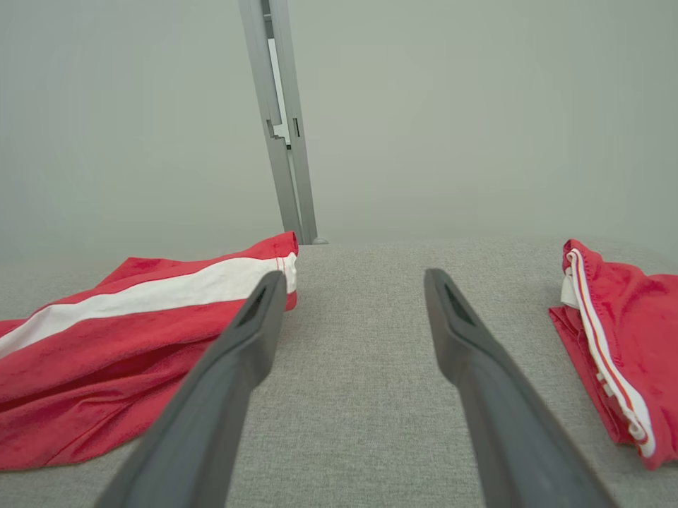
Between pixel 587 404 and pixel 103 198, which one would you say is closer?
pixel 587 404

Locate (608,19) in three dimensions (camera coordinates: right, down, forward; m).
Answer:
(0.443, -0.387, 0.551)

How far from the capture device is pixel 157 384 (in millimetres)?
245

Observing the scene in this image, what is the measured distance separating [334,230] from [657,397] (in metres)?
0.64

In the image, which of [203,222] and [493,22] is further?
[203,222]

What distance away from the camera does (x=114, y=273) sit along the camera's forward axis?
0.31 m

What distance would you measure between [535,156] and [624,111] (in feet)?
0.53

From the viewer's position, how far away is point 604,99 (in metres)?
0.61

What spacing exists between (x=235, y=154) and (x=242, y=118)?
0.08 metres

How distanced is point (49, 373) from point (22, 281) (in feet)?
1.16

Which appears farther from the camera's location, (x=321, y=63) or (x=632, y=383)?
(x=321, y=63)

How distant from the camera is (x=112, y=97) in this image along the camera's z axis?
2.315 ft

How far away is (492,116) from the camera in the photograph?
64.3 cm

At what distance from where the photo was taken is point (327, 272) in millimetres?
408

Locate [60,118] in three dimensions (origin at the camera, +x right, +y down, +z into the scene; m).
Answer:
(-0.599, -0.293, 0.739)

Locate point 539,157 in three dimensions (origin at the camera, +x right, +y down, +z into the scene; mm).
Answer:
(386, -186, 666)

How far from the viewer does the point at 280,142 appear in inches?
28.03

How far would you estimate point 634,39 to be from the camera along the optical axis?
55.9 cm

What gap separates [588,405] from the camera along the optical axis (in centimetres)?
23.0

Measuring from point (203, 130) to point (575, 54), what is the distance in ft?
2.30

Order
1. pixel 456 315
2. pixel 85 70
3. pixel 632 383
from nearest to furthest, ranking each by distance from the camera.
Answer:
pixel 456 315
pixel 632 383
pixel 85 70

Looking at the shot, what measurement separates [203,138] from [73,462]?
634 mm

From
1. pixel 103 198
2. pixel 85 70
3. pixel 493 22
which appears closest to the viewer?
pixel 493 22
